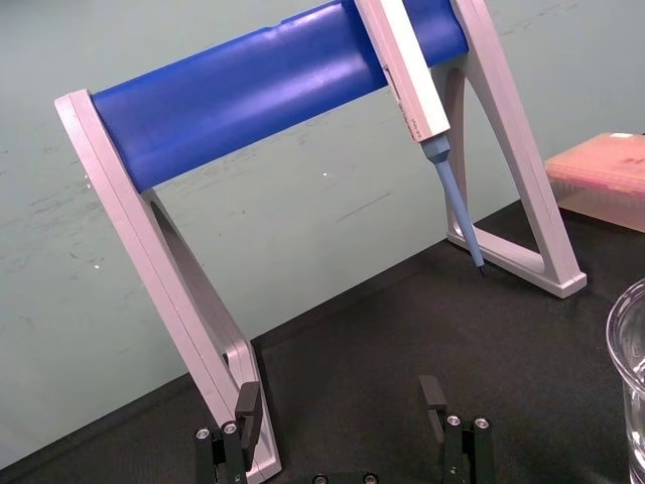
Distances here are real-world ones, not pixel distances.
Query: How far from point (108, 331) is point (65, 382)? Reply in plain English.
Result: Around 133mm.
Query: i need the depth for point (65, 382)
Reply in plain English.
Result: It's about 697mm away.
Query: Less than 1000mm from the camera: is that where point (245, 173) is?
Result: yes
Query: What's the distance between point (245, 173) and point (584, 34)? Reply in plain English.
Result: About 639mm, straight-line.
Query: does the camera sit more than 420mm from point (527, 68)
Result: yes
Query: How far would I have to move to get from point (250, 351) to point (187, 342) in a straight line? Reply in plain English.
Result: Around 115mm.
Query: Where along the depth axis is point (187, 342), counting from the camera? Reply in plain English.
Result: I'd say 270mm.
Query: whats closer to the camera point (250, 351) or point (584, 34)
Reply in plain English.
Result: The nearer one is point (250, 351).
